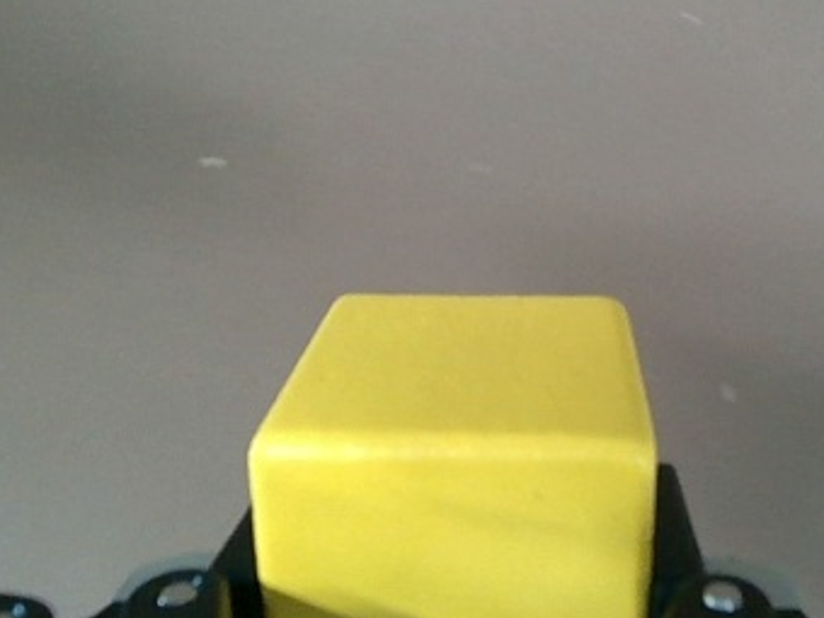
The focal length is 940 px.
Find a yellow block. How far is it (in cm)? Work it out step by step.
Location: (454, 454)
Edge pixels: (255, 523), (650, 523)
Size in pixels = 650 - 255 = 395 px
Real size ≈ 5.1 cm
Distance = focal length * real size / size in pixels = 940 * 5.1 / 395 = 12.1 cm
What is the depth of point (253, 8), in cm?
35.2
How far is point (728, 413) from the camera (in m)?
0.36
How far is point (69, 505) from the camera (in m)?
0.40
